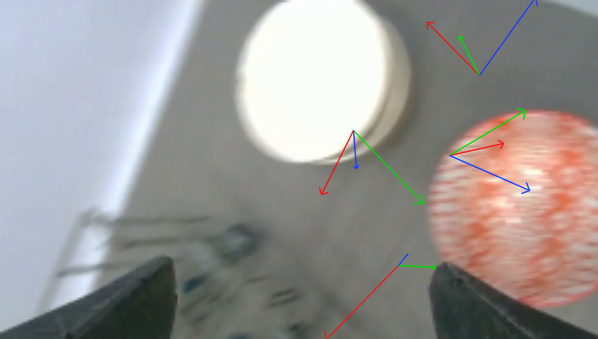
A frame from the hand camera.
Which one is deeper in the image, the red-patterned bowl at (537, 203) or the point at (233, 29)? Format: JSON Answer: {"estimate": "point at (233, 29)"}
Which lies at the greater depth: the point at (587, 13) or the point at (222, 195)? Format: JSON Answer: {"estimate": "point at (222, 195)"}
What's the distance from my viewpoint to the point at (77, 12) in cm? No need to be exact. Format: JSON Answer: {"estimate_cm": 48}
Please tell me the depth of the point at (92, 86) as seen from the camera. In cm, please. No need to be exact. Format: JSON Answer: {"estimate_cm": 53}
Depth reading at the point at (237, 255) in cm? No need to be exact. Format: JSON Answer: {"estimate_cm": 46}
